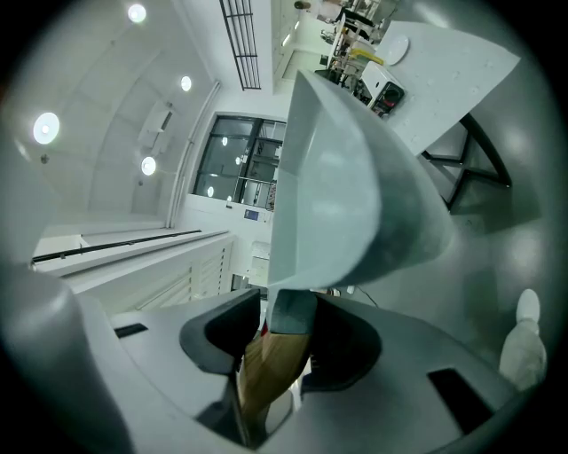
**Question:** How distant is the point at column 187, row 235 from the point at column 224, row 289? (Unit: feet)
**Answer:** 9.0 feet

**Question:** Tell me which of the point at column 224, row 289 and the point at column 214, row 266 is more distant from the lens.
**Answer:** The point at column 224, row 289

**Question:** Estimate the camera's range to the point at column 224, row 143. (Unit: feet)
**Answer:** 13.8 feet

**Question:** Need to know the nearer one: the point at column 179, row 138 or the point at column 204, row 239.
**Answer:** The point at column 204, row 239

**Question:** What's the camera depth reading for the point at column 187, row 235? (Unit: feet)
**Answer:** 8.4 feet

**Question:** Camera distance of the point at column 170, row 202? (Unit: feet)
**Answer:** 12.4 feet

